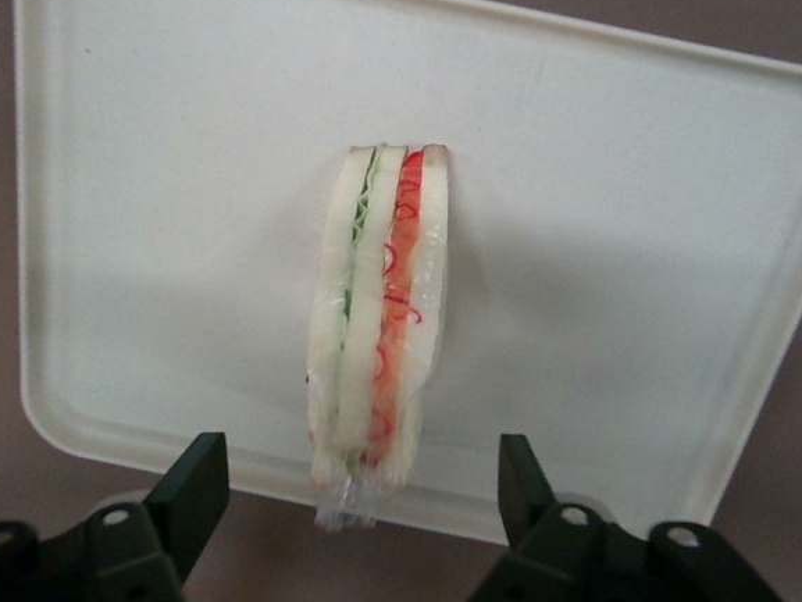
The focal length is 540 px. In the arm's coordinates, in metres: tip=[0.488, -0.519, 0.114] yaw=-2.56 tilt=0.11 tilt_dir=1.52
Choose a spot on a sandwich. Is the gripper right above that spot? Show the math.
Sandwich: at (378, 317)
Where the gripper would land: (383, 379)
Error right in the image: about -0.001 m
Error up in the image: about 0.024 m
Image right, in the arm's axes = (cos(yaw), sin(yaw)) = (cos(-2.56), sin(-2.56)) = (-0.836, -0.549)
Image up, in the arm's axes = (-sin(yaw), cos(yaw)) = (0.549, -0.836)
Move = error right * image right + error up * image up = -0.001 * (-0.836, -0.549) + 0.024 * (0.549, -0.836) = (0.014, -0.020) m
Target = tip + move = (0.488, -0.519) + (0.014, -0.020) = (0.502, -0.539) m
Distance to move = sqrt(0.014^2 + (-0.020)^2) = 0.024 m
Lined up (within 0.02 m)? 0.024 >= 0.02, so no
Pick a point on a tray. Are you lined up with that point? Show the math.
Tray: at (626, 185)
Where the gripper would land: (383, 379)
Error right in the image: about 0.108 m
Error up in the image: about 0.068 m
Image right, in the arm's axes = (cos(yaw), sin(yaw)) = (cos(-2.56), sin(-2.56)) = (-0.836, -0.549)
Image up, in the arm's axes = (-sin(yaw), cos(yaw)) = (0.549, -0.836)
Move = error right * image right + error up * image up = 0.108 * (-0.836, -0.549) + 0.068 * (0.549, -0.836) = (-0.053, -0.116) m
Target = tip + move = (0.488, -0.519) + (-0.053, -0.116) = (0.435, -0.635) m
Distance to move = sqrt((-0.053)^2 + (-0.116)^2) = 0.128 m
Lined up (within 0.02 m)? 0.128 >= 0.02, so no
